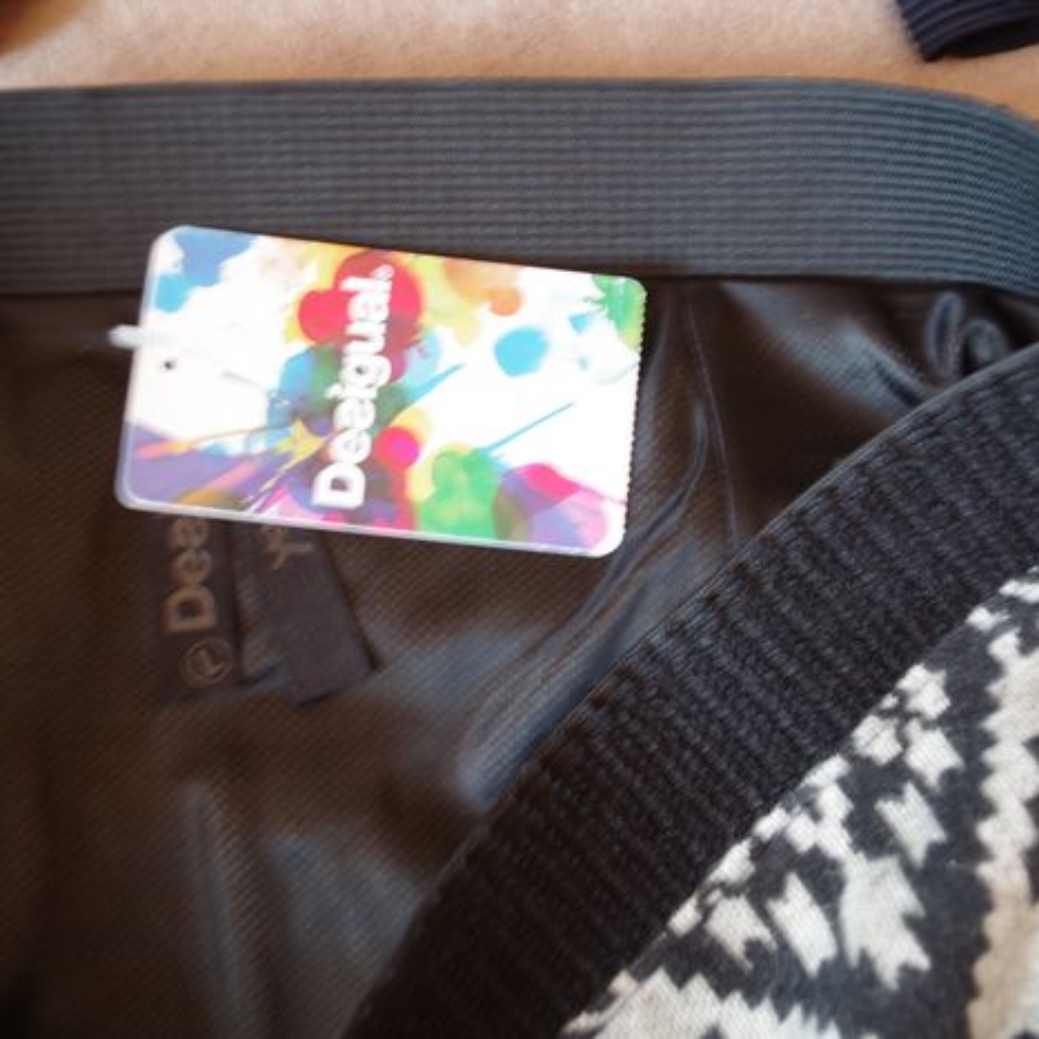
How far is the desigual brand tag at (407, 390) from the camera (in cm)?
22.7
